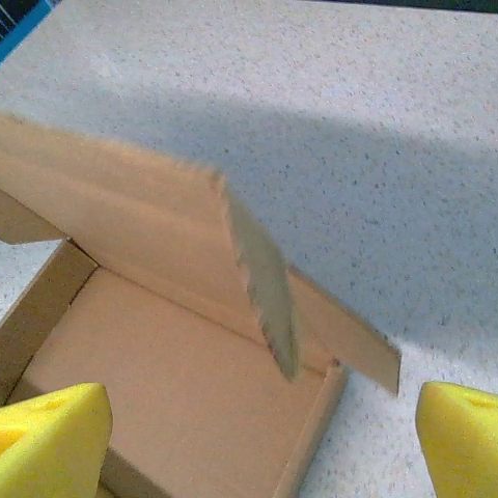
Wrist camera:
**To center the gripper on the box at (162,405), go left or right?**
The box at (162,405)? left.

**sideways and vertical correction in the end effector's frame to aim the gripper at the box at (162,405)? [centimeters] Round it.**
It's 8 centimeters left and 18 centimeters down in the gripper's frame.

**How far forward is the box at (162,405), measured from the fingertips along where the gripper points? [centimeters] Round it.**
Around 17 centimeters forward.

